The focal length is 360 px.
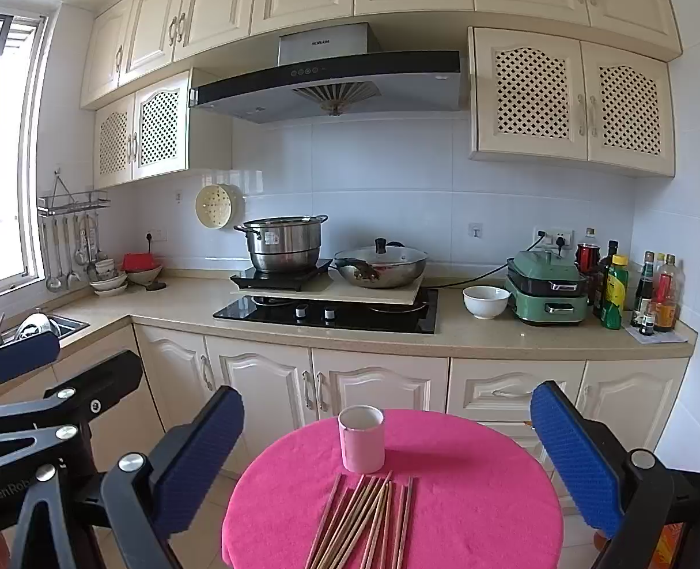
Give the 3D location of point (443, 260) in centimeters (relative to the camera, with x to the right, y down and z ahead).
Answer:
(39.0, -10.0, 144.6)

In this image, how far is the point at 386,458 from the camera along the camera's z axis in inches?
25.12

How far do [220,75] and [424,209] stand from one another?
110.8 centimetres

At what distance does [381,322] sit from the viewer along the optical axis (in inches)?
43.95

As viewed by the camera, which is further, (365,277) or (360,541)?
(365,277)

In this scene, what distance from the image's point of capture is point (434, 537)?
1.432 feet

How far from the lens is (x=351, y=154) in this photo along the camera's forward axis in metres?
1.441

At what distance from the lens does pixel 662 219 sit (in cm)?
91.3

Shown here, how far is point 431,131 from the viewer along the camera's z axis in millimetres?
1323

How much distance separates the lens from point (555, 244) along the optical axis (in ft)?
4.224

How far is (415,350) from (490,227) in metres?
0.697

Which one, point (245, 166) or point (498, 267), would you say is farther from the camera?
point (245, 166)

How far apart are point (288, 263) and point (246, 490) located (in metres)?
0.830

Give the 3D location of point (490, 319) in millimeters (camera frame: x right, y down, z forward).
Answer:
(450, 114, 1083)

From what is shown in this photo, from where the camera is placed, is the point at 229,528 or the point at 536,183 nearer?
the point at 229,528

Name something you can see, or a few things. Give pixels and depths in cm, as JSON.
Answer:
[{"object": "pink cloth", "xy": [476, 513], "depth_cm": 47.1}, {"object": "upright pink cup", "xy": [361, 438], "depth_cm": 57.5}]

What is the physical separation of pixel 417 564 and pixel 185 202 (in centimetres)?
185.4

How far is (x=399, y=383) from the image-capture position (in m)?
1.004
